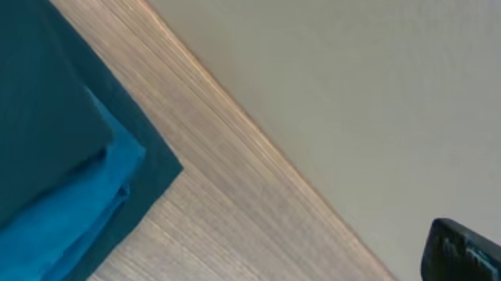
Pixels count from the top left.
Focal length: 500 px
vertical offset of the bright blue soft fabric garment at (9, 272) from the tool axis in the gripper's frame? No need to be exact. down by 14 centimetres
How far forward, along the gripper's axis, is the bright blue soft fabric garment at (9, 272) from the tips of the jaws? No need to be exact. 12 centimetres
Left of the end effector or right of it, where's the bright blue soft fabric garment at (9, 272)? left
